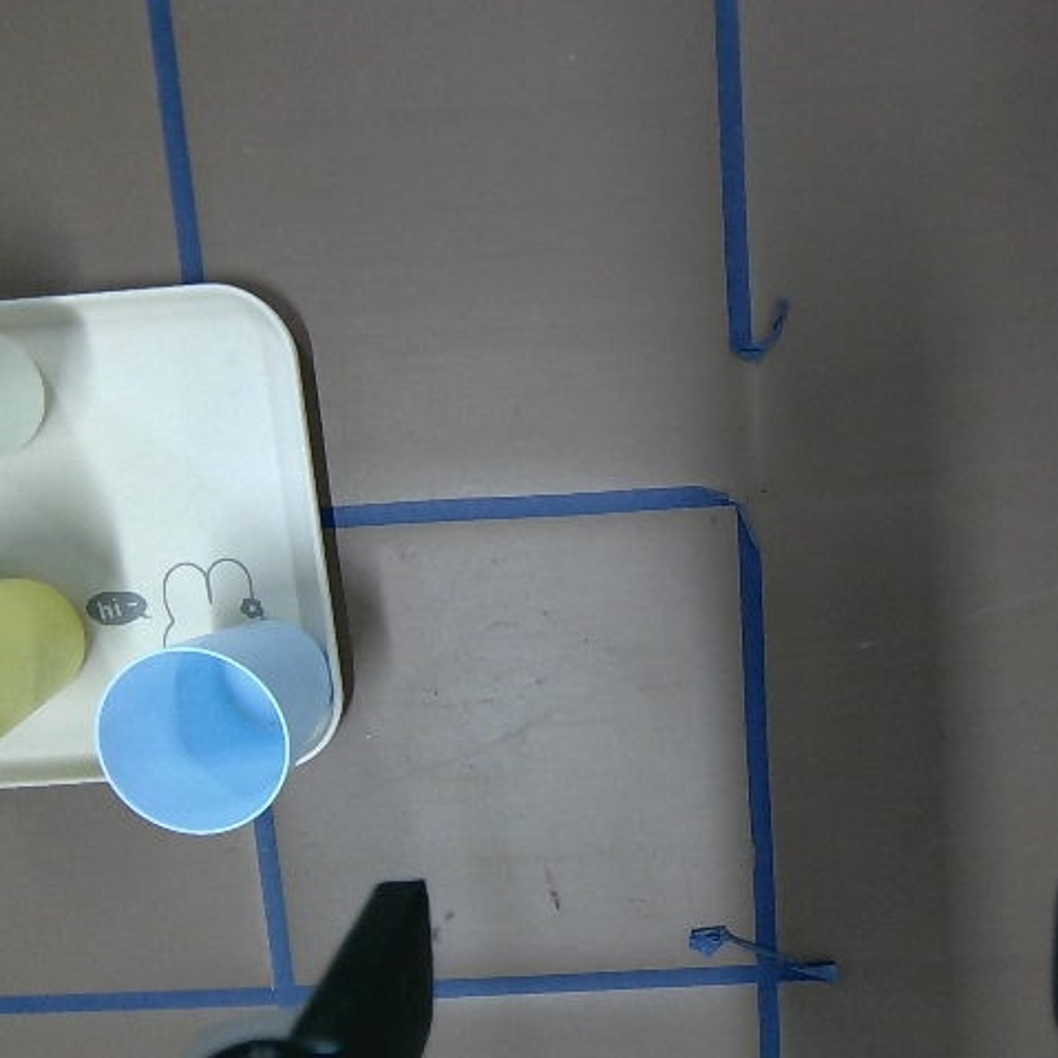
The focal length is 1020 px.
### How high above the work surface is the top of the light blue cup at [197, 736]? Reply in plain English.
It reaches 3.3 inches.

